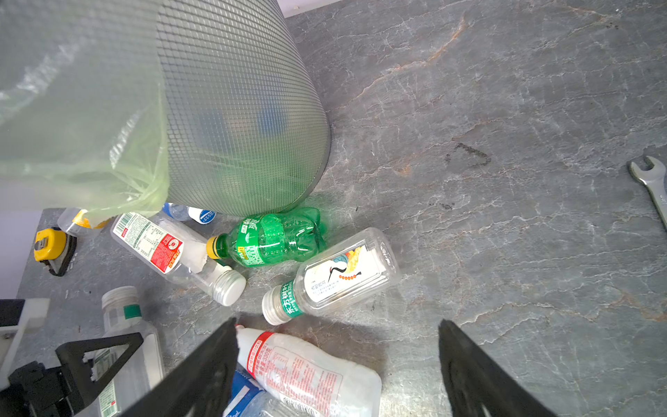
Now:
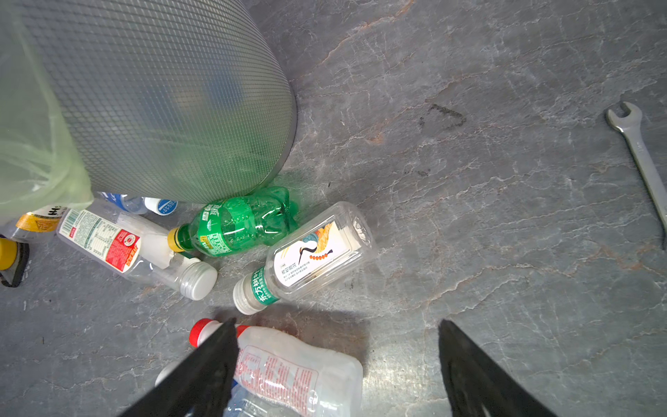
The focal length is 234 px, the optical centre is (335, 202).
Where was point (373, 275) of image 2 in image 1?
[395, 299]
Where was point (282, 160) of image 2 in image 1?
[315, 183]
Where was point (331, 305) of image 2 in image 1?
[352, 324]
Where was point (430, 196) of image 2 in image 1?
[453, 229]
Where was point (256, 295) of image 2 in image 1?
[284, 307]
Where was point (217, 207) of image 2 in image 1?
[255, 222]
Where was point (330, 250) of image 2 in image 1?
[359, 272]
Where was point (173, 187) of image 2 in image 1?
[220, 201]
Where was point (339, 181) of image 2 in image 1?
[367, 207]
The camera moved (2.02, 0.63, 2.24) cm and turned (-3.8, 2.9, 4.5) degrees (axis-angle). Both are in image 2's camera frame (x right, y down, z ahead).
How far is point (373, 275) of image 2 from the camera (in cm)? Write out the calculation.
Same point in image 1: (395, 299)
Lens distortion: small, but non-square pixels can throw off triangulation
Depth by eye: about 26.1 cm
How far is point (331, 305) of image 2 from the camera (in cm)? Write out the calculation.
Same point in image 1: (352, 324)
Lens distortion: small, but non-square pixels can throw off triangulation
Depth by eye: about 26.9 cm
